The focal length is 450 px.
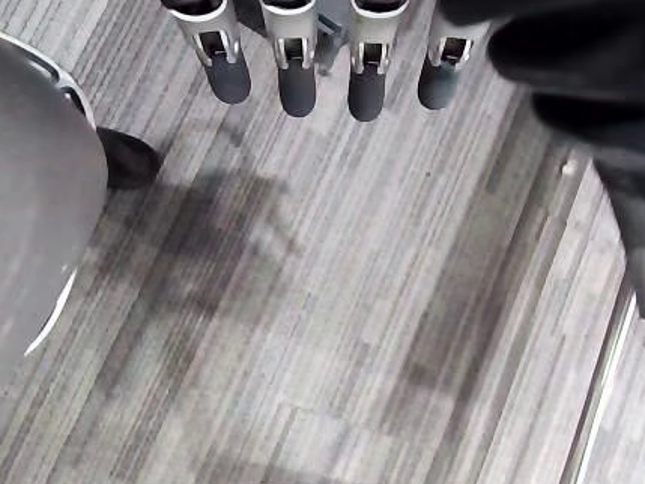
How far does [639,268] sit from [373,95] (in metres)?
0.109

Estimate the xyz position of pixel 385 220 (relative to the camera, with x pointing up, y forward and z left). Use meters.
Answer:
(0.033, 0.679, -0.096)

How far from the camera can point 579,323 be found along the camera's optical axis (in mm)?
819

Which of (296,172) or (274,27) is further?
(296,172)

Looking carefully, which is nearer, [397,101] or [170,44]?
[170,44]

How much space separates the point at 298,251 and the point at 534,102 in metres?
0.569

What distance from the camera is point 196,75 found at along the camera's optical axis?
57.8 centimetres

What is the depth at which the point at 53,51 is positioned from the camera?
1.738ft

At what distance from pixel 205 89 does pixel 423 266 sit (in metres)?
0.403

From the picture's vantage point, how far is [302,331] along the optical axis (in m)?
0.656

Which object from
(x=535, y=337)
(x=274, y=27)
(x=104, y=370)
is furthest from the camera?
(x=535, y=337)

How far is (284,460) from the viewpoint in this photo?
66.5 cm

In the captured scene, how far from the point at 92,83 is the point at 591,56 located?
0.596m

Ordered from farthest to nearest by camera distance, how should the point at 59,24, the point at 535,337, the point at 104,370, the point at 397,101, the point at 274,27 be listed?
the point at 535,337 > the point at 397,101 > the point at 104,370 > the point at 59,24 > the point at 274,27

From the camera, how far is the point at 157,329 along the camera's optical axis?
1.959 ft

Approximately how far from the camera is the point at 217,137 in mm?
595

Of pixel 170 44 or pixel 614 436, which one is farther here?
pixel 614 436

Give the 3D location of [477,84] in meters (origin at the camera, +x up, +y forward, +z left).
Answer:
(0.251, 0.703, -0.247)

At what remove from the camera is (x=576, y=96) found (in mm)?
68

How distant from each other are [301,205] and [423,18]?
0.337 m

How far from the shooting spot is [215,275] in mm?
613

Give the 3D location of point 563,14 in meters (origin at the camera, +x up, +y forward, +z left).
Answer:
(0.032, 0.060, -0.033)

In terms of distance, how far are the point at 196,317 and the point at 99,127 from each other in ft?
0.855
